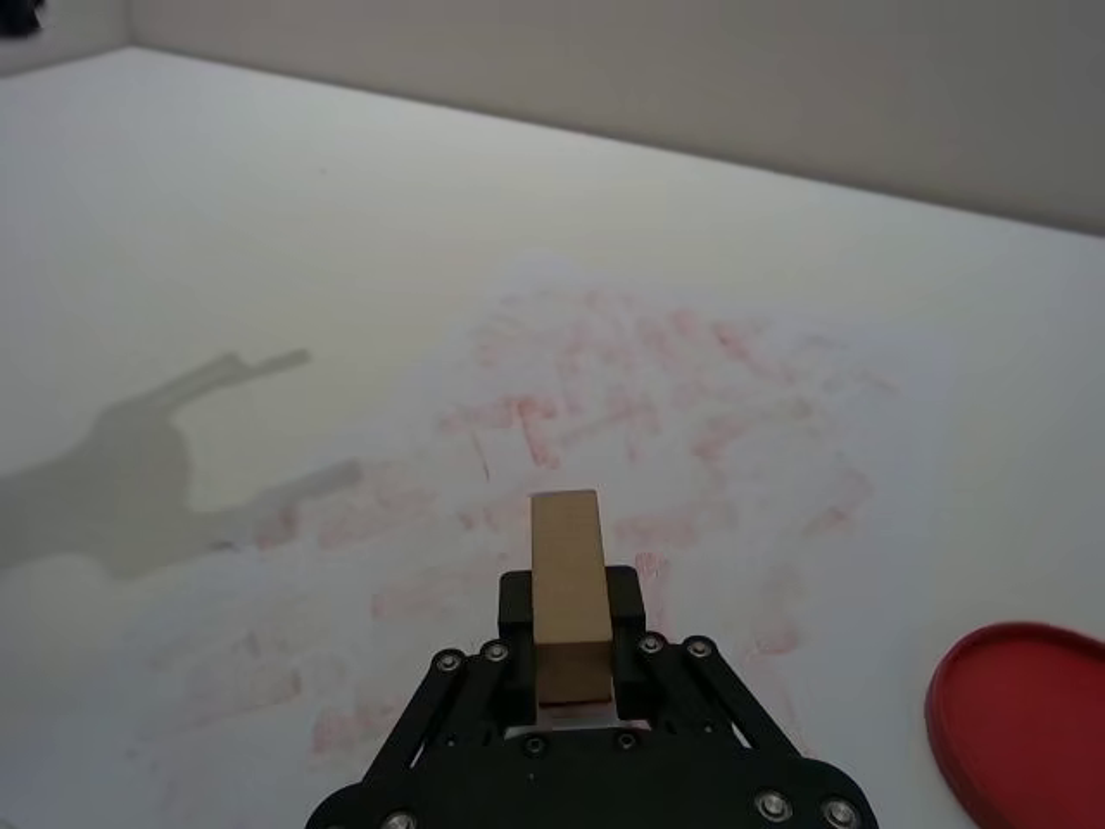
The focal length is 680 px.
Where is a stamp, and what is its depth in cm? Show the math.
Location: (568, 579)
Opposite edges: (565, 491), (576, 705)
Size in pixels = sqrt((576 - 565)^2 + (705 - 491)^2) = 214 px
Actual size: about 5.3 cm
Distance = focal length * actual size / size in pixels = 680 * 5.3 / 214 = 16.8 cm
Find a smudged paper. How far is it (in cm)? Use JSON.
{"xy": [586, 398], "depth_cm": 27.3}
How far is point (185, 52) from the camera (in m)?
0.677
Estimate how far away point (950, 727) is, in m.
0.172
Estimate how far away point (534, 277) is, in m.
0.340
